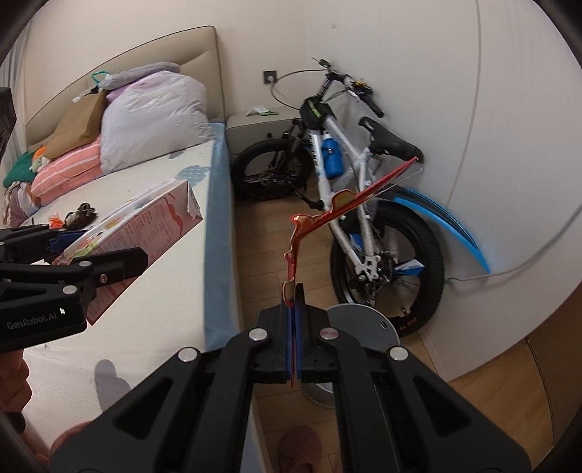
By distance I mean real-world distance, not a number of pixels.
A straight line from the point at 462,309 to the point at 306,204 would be 97.8 centimeters long.
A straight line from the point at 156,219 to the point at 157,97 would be 83.1 centimeters long.
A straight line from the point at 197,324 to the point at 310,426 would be 54.4 centimeters long.
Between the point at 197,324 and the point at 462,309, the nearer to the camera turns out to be the point at 197,324.
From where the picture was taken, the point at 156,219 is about 12.8 centimeters away.
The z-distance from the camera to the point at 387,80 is 54.9 centimeters.
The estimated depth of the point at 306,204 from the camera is 127.3 centimeters.
